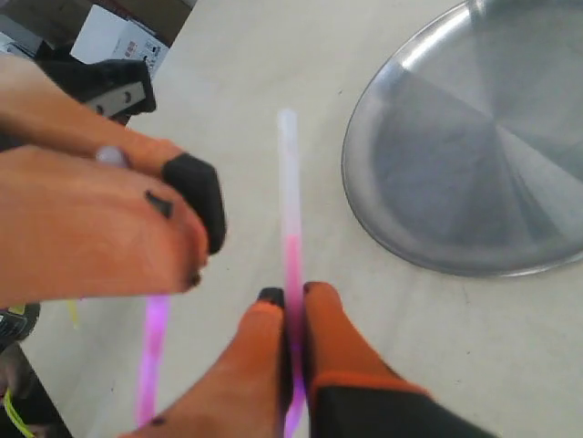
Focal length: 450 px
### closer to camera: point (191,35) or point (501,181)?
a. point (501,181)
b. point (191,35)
a

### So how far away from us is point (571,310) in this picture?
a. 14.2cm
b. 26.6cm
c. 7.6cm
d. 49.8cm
b

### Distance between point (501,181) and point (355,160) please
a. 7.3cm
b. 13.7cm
b

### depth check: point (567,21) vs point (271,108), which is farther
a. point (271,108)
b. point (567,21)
a

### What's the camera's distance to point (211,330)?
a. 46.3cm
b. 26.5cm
a

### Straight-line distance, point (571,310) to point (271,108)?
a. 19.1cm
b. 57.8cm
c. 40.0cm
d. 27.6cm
c

